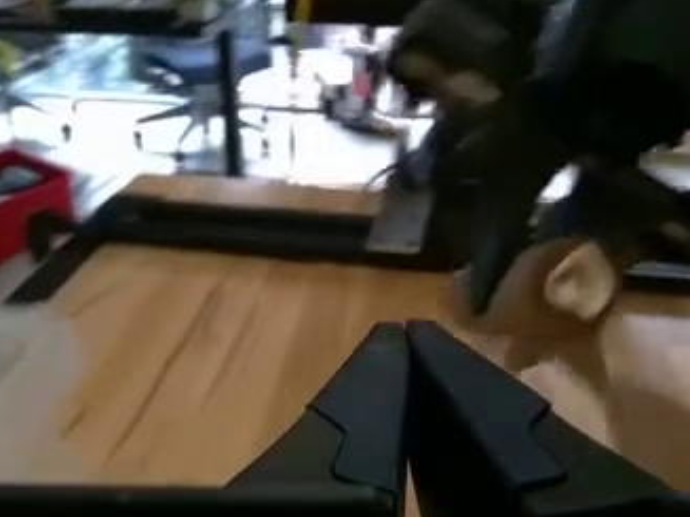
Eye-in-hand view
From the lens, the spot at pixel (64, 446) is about 18.4 in away.
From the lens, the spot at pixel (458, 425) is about 2.8 in away.
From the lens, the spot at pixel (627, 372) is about 21.2 in away.
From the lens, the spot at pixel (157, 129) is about 129.1 in away.
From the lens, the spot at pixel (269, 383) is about 20.6 in away.
